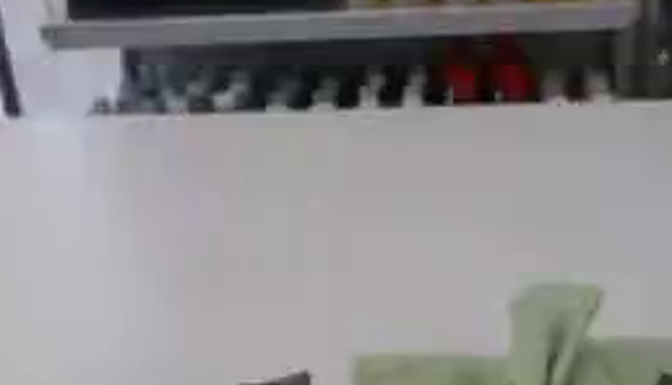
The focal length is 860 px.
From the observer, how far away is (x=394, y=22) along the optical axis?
125.1 cm

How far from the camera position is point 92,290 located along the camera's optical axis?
1.289ft

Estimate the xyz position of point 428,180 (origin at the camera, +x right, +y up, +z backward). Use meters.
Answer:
(0.052, 0.006, -0.471)

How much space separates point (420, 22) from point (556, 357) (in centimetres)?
99.7

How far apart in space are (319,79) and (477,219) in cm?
109.6

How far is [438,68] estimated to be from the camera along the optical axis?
4.838ft

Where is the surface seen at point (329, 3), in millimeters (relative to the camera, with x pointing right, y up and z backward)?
(-6, 280, -1283)

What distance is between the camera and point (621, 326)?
319 millimetres

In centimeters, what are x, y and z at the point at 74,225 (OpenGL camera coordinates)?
(-13.3, -1.7, -46.2)

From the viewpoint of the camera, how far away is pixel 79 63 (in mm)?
1856

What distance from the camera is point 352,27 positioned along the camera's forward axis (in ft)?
4.149

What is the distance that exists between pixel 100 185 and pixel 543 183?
0.822 ft

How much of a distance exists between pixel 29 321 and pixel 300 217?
0.443ft

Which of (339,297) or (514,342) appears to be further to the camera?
(339,297)

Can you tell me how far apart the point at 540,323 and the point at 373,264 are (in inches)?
3.68

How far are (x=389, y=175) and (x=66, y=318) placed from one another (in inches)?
7.46

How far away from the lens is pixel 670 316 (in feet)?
1.051

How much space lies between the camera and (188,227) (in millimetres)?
445

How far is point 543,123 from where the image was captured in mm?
538
